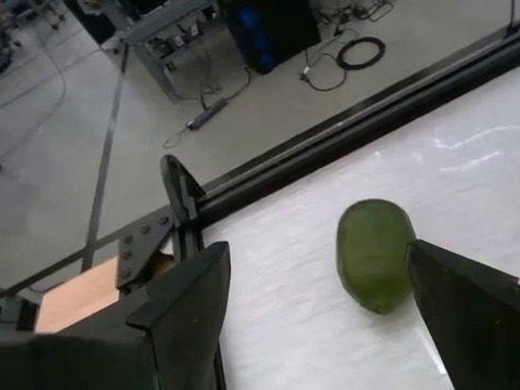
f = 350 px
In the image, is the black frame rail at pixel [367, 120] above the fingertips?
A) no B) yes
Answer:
B
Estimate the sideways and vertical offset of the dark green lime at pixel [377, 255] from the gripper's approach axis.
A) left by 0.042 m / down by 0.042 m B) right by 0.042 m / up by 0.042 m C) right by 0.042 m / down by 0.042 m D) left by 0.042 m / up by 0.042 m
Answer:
C
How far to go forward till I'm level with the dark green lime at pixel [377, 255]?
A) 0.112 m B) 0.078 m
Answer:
B
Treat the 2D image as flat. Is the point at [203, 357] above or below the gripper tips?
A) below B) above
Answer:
A
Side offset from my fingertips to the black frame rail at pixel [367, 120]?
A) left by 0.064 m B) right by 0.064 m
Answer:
B
